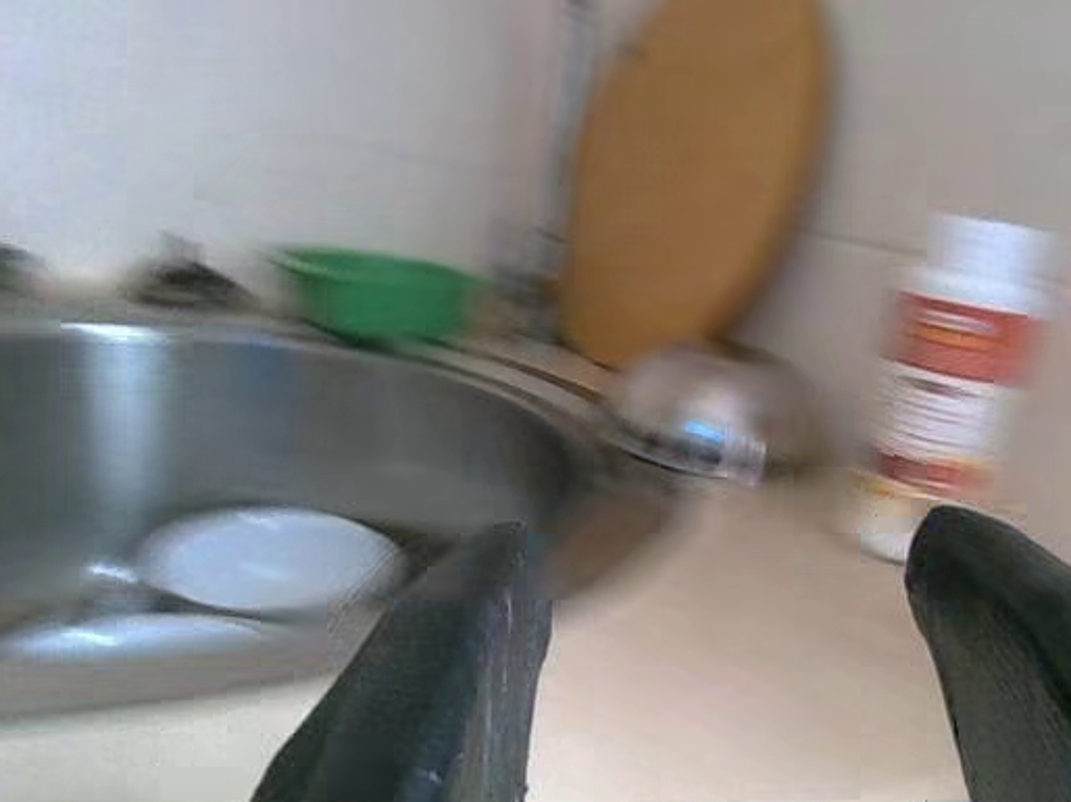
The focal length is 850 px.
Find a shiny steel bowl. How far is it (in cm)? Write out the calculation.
Position in the image: (705, 411)
Edge pixels: (613, 393), (819, 427)
Span in pixels = √((819 − 613)² + (427 − 393)²) = 209 px
Actual span ≈ 11.2 cm
Distance = focal length × actual span ÷ span in pixels = 850 × 11.2 ÷ 209 = 45.6 cm
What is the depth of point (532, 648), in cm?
9.2
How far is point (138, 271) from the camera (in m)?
0.598
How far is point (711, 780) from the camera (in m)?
0.195
